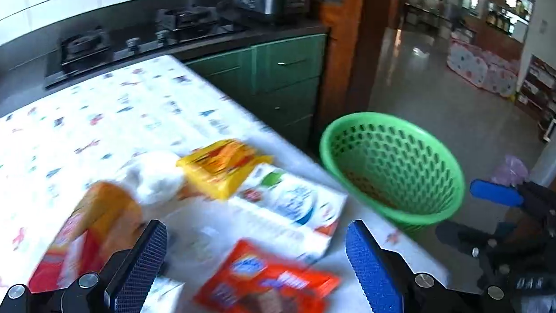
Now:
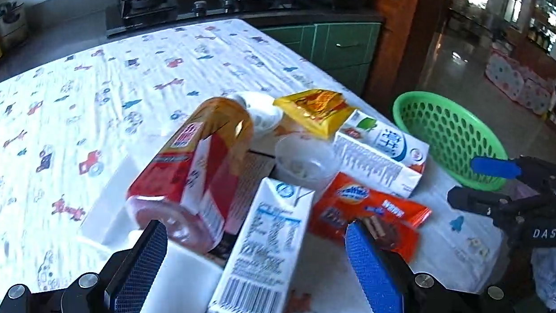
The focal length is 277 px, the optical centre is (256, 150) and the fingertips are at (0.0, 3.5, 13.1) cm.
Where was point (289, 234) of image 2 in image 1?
out of view
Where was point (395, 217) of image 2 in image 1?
[296, 290]
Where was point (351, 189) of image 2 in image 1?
[246, 262]
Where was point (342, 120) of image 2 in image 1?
[242, 180]
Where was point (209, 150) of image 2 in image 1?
[82, 249]
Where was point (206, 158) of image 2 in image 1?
[78, 259]
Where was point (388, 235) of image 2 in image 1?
[286, 311]
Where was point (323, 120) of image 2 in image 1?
[220, 182]
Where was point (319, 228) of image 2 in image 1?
[212, 306]
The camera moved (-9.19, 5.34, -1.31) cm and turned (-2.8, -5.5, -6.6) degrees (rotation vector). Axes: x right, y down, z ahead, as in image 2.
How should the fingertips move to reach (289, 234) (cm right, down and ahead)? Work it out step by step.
Match in image 1: out of view, so can't triangulate
Estimated depth ≈ 17.6 cm
Right of the camera ≈ 2.1 cm
Down from the camera ≈ 5.5 cm
Offset = (right, down, depth) - fingertips = (2.1, 5.5, 17.6) - (0.0, 3.5, 13.1) = (2.1, 2.0, 4.5) cm
Between the fingers? no
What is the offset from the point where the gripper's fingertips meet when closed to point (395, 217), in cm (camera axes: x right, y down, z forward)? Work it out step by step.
Match in image 1: (296, 290)
Lens distortion: too large to triangulate
Estimated depth ≈ 24.1 cm
Right of the camera ≈ 13.6 cm
Down from the camera ≈ 6.5 cm
Offset = (right, down, depth) - fingertips = (13.6, 6.5, 24.1) - (0.0, 3.5, 13.1) = (13.6, 3.0, 11.0) cm
Between the fingers? no
